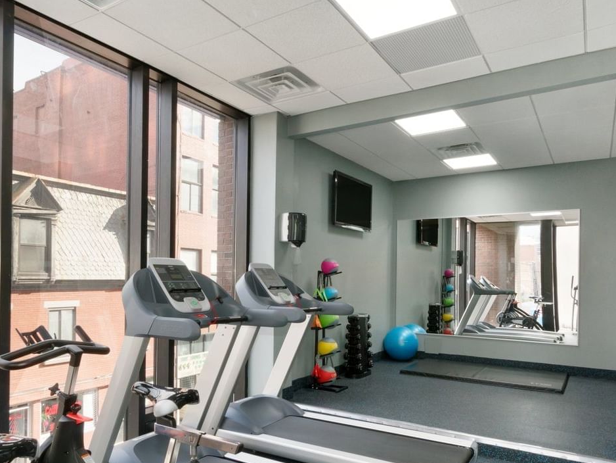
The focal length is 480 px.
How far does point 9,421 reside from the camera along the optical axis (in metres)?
2.63

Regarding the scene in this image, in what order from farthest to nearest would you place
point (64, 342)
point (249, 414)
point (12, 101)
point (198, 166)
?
point (198, 166)
point (249, 414)
point (12, 101)
point (64, 342)

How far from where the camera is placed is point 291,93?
14.3 feet

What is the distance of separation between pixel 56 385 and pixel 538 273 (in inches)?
244

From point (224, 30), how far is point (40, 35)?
47.4 inches

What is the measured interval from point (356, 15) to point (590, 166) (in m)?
4.61

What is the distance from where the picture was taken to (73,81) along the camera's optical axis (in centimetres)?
335

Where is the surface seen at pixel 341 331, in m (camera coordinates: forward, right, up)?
(6.08, 0.42, -1.29)

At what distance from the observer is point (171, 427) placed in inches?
60.8

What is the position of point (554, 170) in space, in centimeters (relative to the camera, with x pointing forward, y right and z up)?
(656, 318, 76)

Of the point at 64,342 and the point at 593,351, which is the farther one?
the point at 593,351

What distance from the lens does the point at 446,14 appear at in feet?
10.3

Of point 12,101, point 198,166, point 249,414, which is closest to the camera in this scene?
point 12,101

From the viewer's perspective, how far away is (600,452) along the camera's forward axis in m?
3.43

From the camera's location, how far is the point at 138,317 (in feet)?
7.54

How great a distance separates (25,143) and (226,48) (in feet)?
4.98

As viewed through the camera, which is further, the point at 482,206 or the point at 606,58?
the point at 482,206

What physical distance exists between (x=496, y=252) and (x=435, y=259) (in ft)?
2.69

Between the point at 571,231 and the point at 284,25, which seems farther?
the point at 571,231

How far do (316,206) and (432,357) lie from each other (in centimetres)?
304

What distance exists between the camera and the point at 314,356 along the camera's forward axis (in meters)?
5.35

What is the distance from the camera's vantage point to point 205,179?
4473 mm

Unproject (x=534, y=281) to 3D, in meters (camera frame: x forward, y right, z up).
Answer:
(6.54, 2.99, -0.69)
